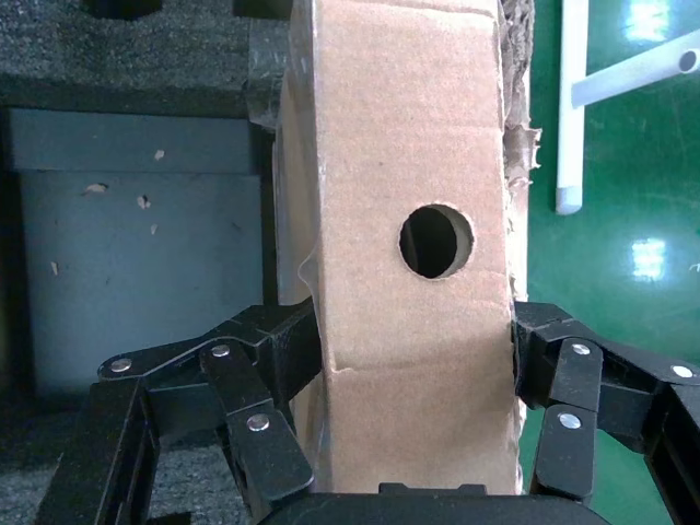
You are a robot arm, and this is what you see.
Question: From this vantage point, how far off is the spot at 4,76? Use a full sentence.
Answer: The z-distance from the camera to the spot at 4,76 is 26.5cm.

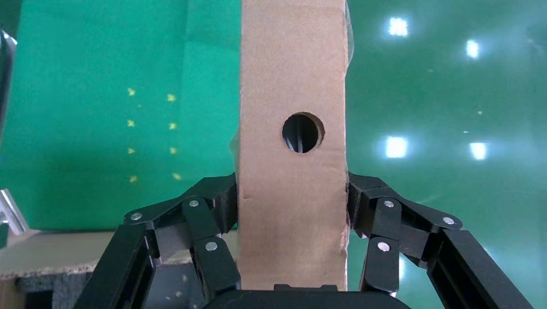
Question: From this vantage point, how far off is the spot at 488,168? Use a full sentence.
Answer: The z-distance from the camera to the spot at 488,168 is 58.7cm.

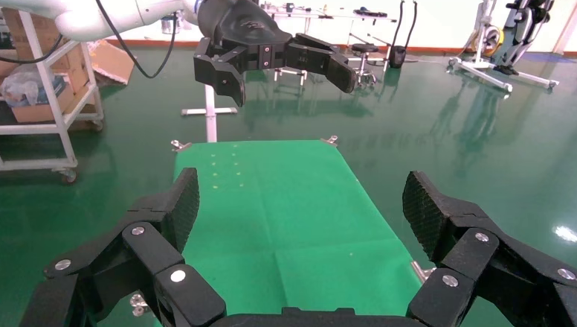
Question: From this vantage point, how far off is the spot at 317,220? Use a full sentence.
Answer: The z-distance from the camera to the spot at 317,220 is 97.4cm.

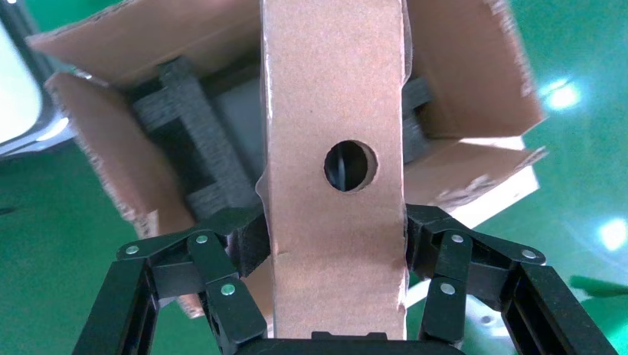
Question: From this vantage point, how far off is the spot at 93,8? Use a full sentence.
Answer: The z-distance from the camera to the spot at 93,8 is 48.8cm.

